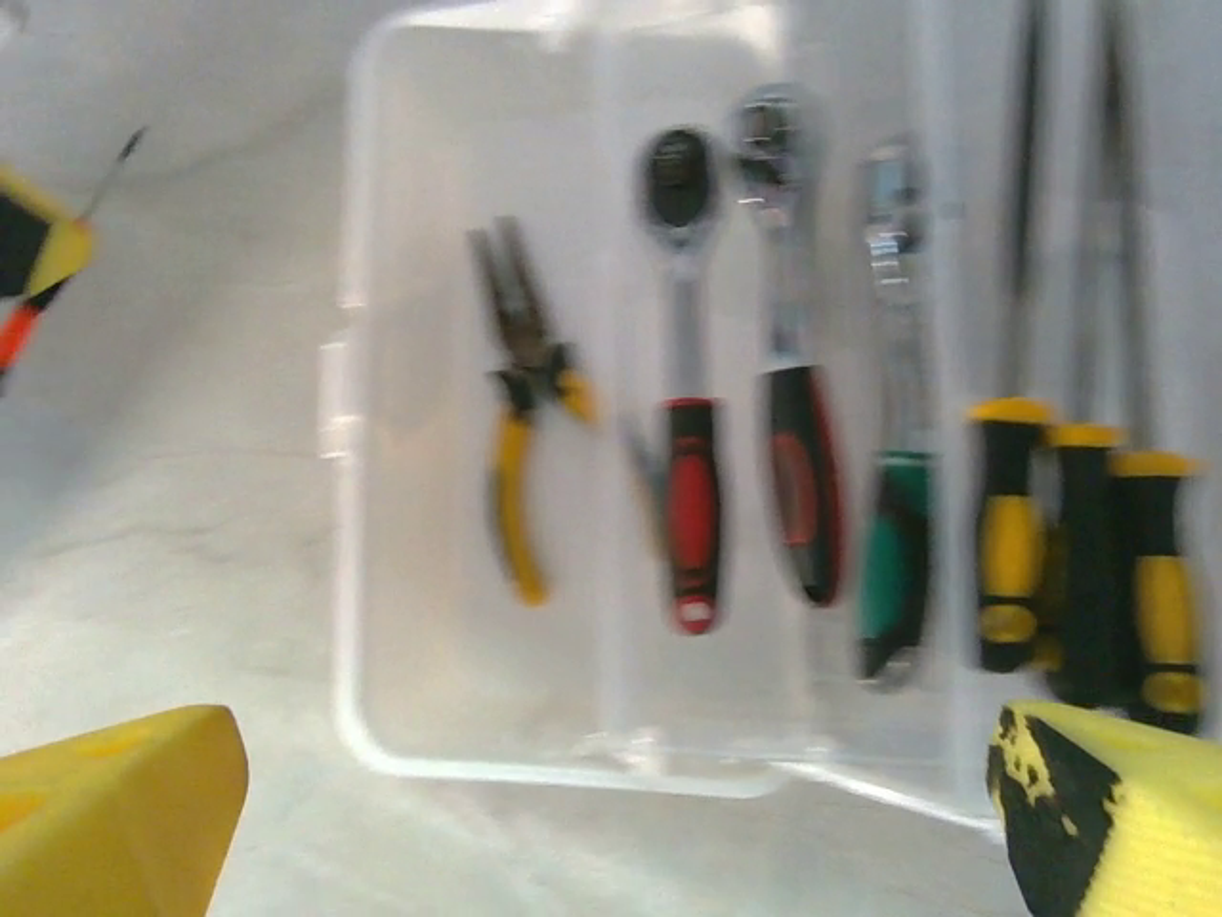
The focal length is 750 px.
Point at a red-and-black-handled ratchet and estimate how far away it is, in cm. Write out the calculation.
Position in the image: (774, 142)
Edges: (767, 87), (823, 604)
Size in the image = √((823 - 767)² + (604 - 87)²) = 520 px
Physical size ≈ 14.7 cm
Distance from the camera = focal length · physical size / size in the image = 750 · 14.7 / 520 = 21.2 cm
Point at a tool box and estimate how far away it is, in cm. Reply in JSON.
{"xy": [520, 639], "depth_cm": 31.0}
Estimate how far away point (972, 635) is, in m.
0.165
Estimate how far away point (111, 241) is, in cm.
38.0
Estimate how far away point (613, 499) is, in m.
0.305
